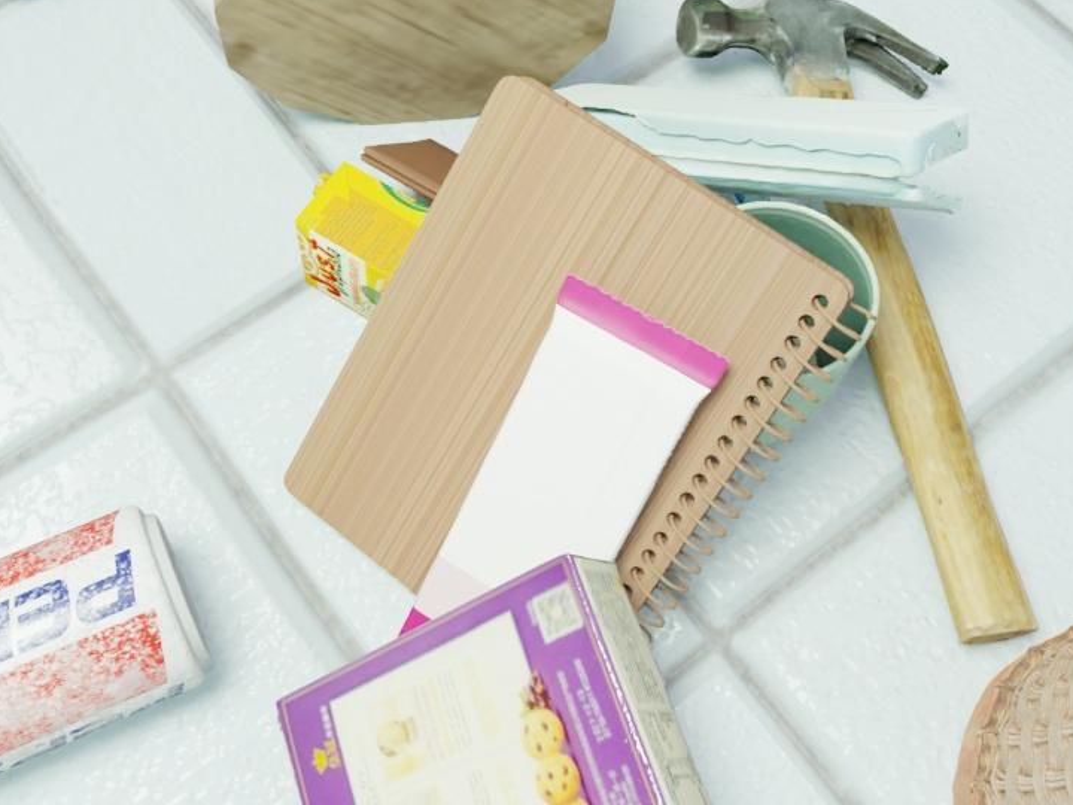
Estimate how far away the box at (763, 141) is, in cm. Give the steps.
Endpoints: (557, 91), (969, 125)
Real span ≈ 18.5 cm
Apparent span = sqrt((969 - 557)^2 + (125 - 91)^2) = 413 px
Focal length ≈ 1370 px
Depth = focal length * real span / apparent span = 1370 * 18.5 / 413 = 61.4 cm
